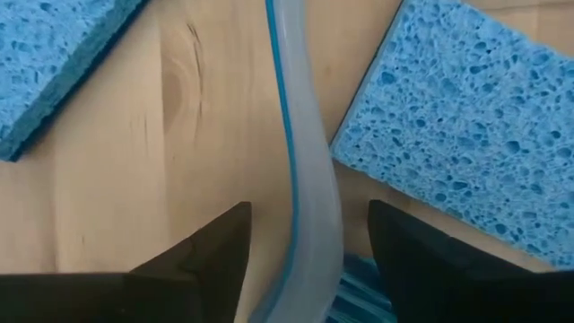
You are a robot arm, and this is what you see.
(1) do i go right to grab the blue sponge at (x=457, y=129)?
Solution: Yes
